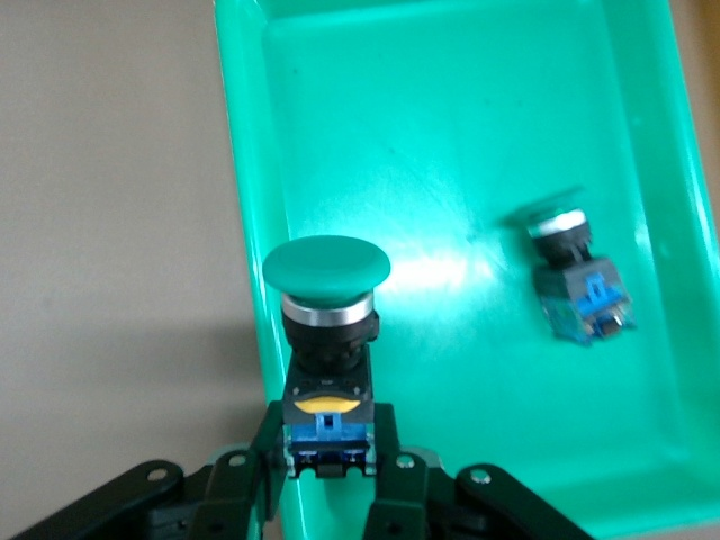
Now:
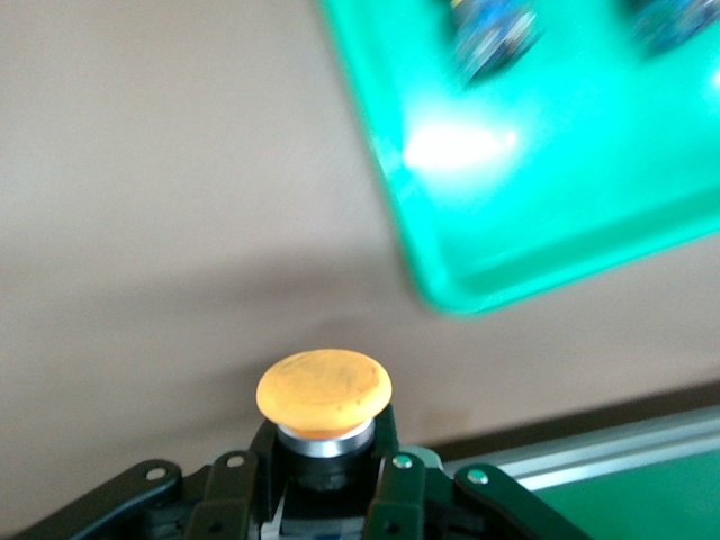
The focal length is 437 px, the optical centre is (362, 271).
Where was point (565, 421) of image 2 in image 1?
out of view
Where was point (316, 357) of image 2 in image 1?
moved
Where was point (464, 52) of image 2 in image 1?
hidden
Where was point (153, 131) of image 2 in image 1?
[57, 316]
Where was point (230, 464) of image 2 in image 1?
on the gripper
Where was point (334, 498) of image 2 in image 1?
moved
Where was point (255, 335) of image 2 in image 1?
out of view
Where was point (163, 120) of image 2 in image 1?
[70, 308]
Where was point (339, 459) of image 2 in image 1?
moved
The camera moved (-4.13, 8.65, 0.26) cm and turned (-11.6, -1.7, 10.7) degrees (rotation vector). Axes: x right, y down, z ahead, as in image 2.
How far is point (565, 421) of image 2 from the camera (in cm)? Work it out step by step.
Same point in image 1: out of view, so can't triangulate
Estimated depth ~ 27.2 cm
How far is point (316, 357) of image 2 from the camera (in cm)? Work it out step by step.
Same point in image 1: it moved, so can't triangulate
Estimated depth ~ 15.0 cm
